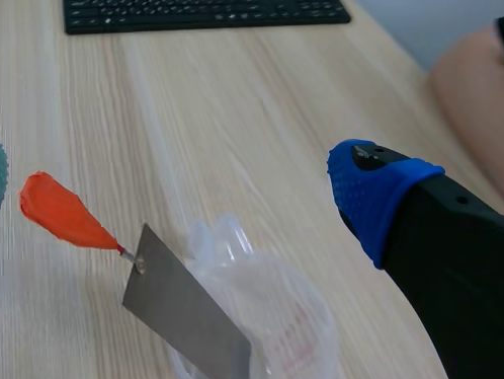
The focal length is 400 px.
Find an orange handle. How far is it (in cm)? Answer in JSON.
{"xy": [62, 212], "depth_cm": 15.7}
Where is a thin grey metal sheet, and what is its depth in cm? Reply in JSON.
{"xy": [183, 309], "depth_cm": 21.2}
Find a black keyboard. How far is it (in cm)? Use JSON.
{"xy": [203, 2], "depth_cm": 56.3}
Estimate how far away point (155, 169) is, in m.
0.38
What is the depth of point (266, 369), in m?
0.28
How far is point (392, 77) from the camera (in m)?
0.52
